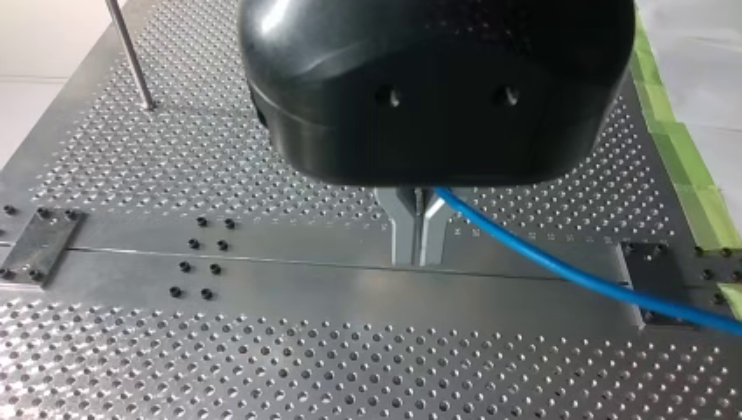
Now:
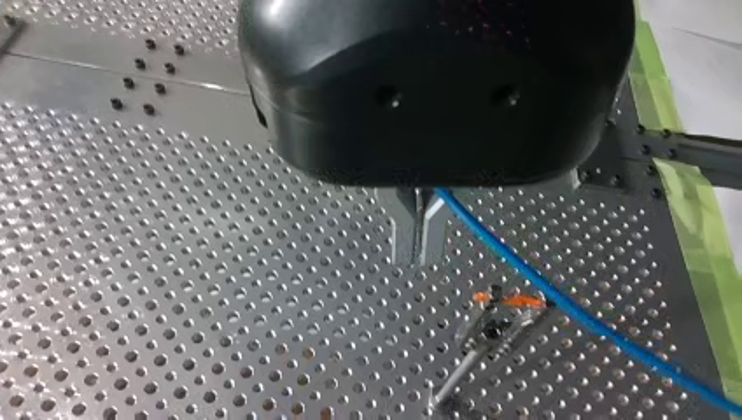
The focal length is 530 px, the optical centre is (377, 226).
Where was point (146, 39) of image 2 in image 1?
[197, 217]
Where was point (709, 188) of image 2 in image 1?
out of view
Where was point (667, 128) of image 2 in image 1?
[727, 247]
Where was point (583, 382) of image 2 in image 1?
out of view
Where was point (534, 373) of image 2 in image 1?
out of view
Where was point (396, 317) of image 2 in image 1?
out of view
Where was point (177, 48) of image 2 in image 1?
[228, 222]
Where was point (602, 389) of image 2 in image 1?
out of view
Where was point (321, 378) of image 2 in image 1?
out of view
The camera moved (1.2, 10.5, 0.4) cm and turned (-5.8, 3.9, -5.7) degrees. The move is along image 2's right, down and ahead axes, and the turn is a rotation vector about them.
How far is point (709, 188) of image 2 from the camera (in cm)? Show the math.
In image 1: out of view, so can't triangulate
Estimated depth ~ 53.6 cm
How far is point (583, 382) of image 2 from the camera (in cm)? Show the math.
In image 1: out of view, so can't triangulate
Estimated depth ~ 41.1 cm
